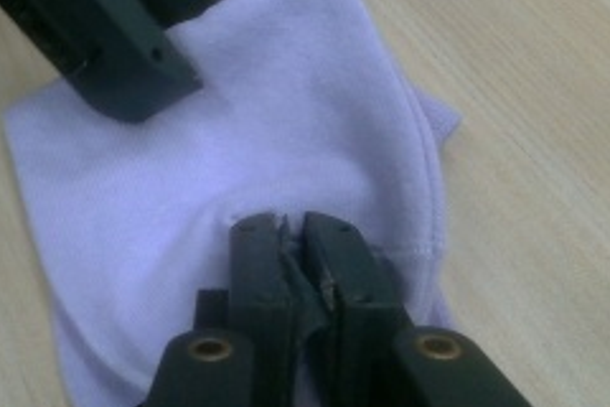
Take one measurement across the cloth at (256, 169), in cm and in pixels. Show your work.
Real size: about 10.3 cm
Endpoints: (31, 235), (453, 112)
Apparent size = sqrt((453 - 31)^2 + (235 - 112)^2) = 440 px
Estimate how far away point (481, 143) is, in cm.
13.4
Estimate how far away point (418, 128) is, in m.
0.091
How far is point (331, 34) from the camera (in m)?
0.099
